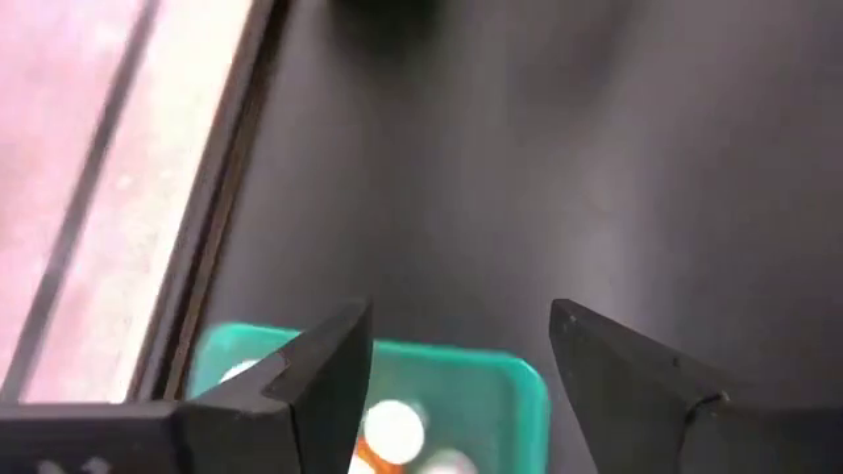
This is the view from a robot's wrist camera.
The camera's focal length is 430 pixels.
the teal bin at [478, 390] separation from fingertips: 0.176 metres
the white cap at [393, 423] lateral side vs the fingertips: Left
the white cap at [393, 423] ahead of fingertips along the gripper's pointing direction: 0.071 metres
